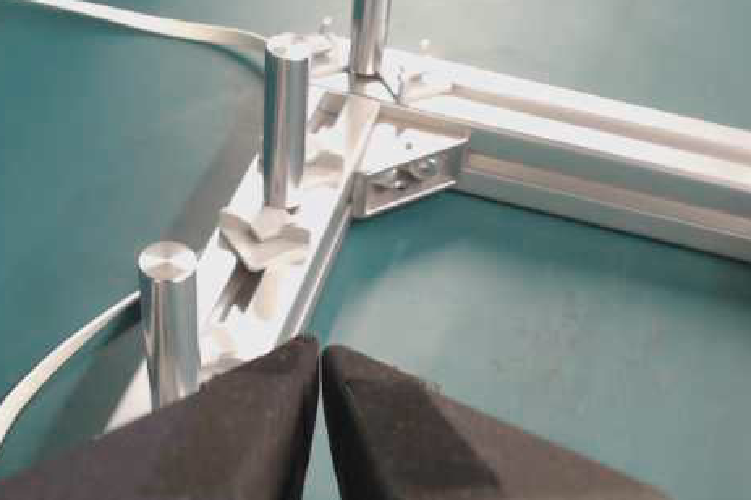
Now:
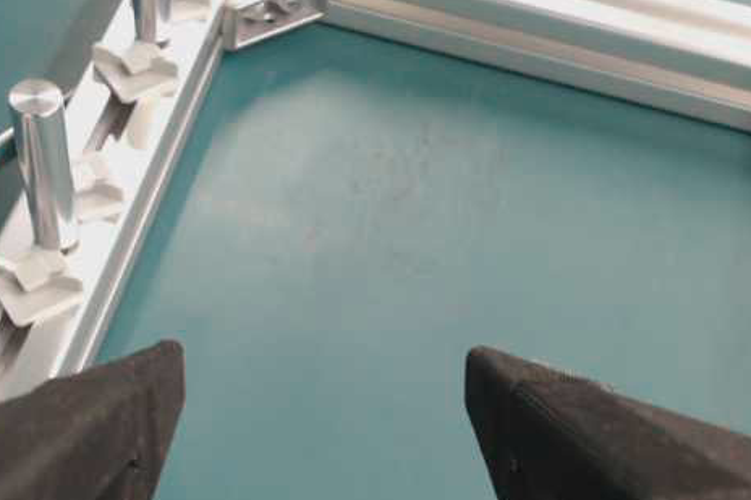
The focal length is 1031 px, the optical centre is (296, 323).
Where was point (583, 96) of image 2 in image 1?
[743, 268]
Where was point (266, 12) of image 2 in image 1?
[397, 179]
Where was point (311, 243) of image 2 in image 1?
hidden
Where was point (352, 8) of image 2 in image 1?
[482, 175]
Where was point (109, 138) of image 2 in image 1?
[233, 309]
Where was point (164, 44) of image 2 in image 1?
[294, 210]
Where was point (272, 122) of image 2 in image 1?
[404, 293]
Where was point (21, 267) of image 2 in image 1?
hidden
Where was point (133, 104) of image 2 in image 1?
[261, 272]
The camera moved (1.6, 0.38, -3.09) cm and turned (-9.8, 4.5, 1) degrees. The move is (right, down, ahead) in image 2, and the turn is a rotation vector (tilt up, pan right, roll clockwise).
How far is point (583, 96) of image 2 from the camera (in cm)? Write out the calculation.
Match in image 1: (743, 268)
Lens distortion: small
Without the rotation = (743, 268) rotated by (9.8, -4.5, -1) degrees = (657, 85)
Disparity in x = 657 - 583 = 74 px
Pixels from centre = 657 - 296 = 361 px
Depth = (focal length · move right - pixels from centre · move ahead) / disparity = (1031 · 1.6 - 361 · (-3.09)) / 74 = (1649.6 - (-1115.49)) / 74 = 2765.09 / 74 = 37.4 cm
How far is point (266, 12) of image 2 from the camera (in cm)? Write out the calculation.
Match in image 1: (397, 179)
Lens distortion: small
Without the rotation = (397, 179) rotated by (9.8, -4.5, -1) degrees = (314, -7)
Disparity in x = 314 - 266 = 48 px
Pixels from centre = 314 - 296 = 18 px
Depth = (focal length · move right - pixels from centre · move ahead) / disparity = (1031 · 1.6 - 18 · (-3.09)) / 48 = (1649.6 - (-55.62)) / 48 = 1705.22 / 48 = 35.5 cm
